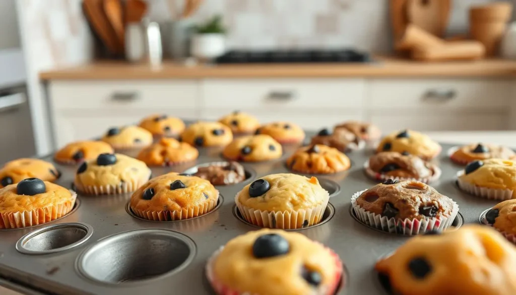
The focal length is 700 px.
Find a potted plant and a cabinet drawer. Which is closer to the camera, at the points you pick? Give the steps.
Potted plant: at (209, 40), depth ≈ 281.3 cm
Cabinet drawer: at (282, 94), depth ≈ 252.6 cm
Depths: 252.6 < 281.3
Answer: cabinet drawer
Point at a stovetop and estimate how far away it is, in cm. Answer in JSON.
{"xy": [294, 57], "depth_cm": 265.6}
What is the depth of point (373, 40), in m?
2.981
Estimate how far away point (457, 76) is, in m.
2.479
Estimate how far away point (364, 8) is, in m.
2.931
